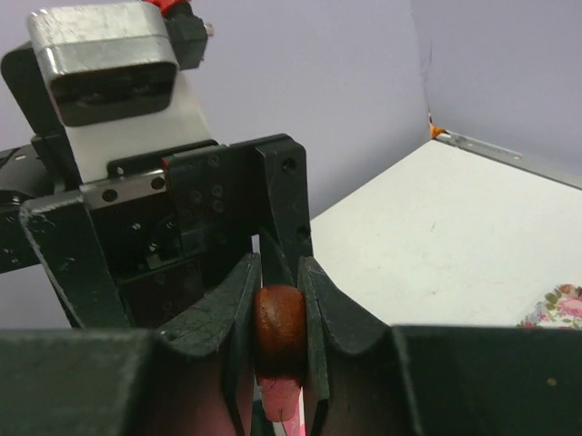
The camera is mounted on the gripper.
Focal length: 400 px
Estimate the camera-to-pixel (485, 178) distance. approx. 689 mm
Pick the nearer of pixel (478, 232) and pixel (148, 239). pixel (148, 239)
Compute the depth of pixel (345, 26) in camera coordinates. approx. 683 mm
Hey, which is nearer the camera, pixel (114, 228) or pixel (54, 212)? pixel (54, 212)
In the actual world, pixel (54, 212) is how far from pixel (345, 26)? approx. 663 mm
